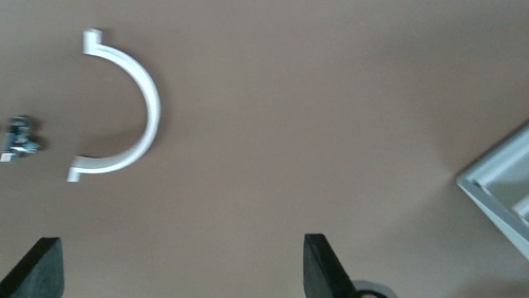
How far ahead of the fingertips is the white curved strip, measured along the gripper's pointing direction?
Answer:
35.1cm from the fingertips.
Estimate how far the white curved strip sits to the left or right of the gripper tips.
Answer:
Around 15.4cm to the left.
